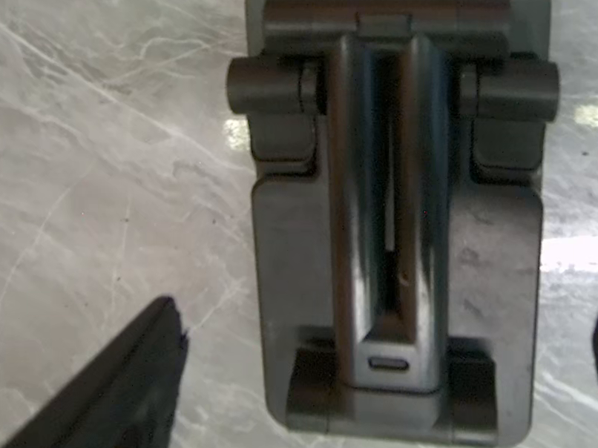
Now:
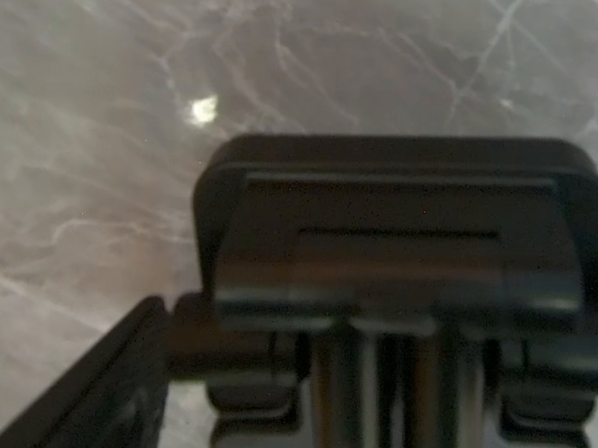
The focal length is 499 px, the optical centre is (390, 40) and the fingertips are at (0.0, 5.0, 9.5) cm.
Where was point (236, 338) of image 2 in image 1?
[275, 80]
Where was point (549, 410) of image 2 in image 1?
[505, 162]
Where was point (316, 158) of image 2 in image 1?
out of view
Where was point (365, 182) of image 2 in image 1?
out of view
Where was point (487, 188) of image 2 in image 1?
out of view
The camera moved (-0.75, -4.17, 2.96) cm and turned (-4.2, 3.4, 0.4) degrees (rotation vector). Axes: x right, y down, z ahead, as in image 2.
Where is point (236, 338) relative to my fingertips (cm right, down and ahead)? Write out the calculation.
Match in image 1: (275, 80)
Lens distortion: small
With the camera's turn undone = (275, 80) rotated by (4.2, -3.4, -0.4) degrees = (244, 45)
Shift in y = 45 - 338 = -293 px
Pixels from centre = 45 - 40 = 5 px
Depth = (focal length × move down - pixels from centre × move ahead) / shift = (499 × (-4.17) - 5 × 2.96) / (-293) = (-2080.83 - 14.8) / (-293) = -2095.63 / (-293) = 7.2 cm
Right of the camera ≈ -2.2 cm
Down from the camera ≈ 4.0 cm
Offset = (right, down, depth) - fingertips = (-2.2, 4.0, 7.2) - (0.0, 5.0, 9.5) = (-2.2, -1.0, -2.3) cm
Between the fingers? no
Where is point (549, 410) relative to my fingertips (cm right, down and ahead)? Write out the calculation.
Match in image 1: (505, 162)
Lens distortion: small
With the camera's turn undone = (505, 162) rotated by (4.2, -3.4, -0.4) degrees = (473, 122)
Shift in y = 122 - 410 = -288 px
Pixels from centre = 122 - 40 = 82 px
Depth = (focal length × move down - pixels from centre × move ahead) / shift = (499 × (-4.17) - 82 × 2.96) / (-288) = (-2080.83 - 242.72) / (-288) = -2323.55 / (-288) = 8.1 cm
Right of the camera ≈ 2.6 cm
Down from the camera ≈ 5.6 cm
Offset = (right, down, depth) - fingertips = (2.6, 5.6, 8.1) - (0.0, 5.0, 9.5) = (2.6, 0.6, -1.4) cm
Between the fingers? maybe
